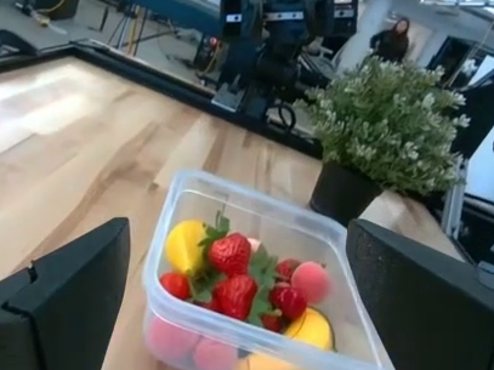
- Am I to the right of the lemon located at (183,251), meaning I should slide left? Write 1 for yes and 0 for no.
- 1
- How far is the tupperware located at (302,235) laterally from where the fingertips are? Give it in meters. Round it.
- Compared with the fingertips, the tupperware located at (302,235) sits off to the side by 0.08 m right.
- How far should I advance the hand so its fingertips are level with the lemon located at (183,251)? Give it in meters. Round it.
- For the fingertips to be even with the lemon located at (183,251), the arm must advance 0.17 m.
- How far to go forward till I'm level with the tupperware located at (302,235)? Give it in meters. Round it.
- In the gripper's forward direction, the gap from the tips to the tupperware located at (302,235) measures 0.23 m.
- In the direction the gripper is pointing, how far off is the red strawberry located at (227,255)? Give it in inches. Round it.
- Along where the gripper points, the separation between its tips and the red strawberry located at (227,255) is 6 in.
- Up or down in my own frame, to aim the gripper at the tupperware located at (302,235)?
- In gripper coordinates, the vertical direction toward the tupperware located at (302,235) is down.
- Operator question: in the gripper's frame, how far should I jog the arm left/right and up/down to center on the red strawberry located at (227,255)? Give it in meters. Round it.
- In the gripper frame, pointing the fingers straight at the red strawberry located at (227,255) calls for a shift of 0.01 m right and 0.11 m down.
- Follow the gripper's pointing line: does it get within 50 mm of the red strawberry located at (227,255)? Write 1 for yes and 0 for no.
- 0
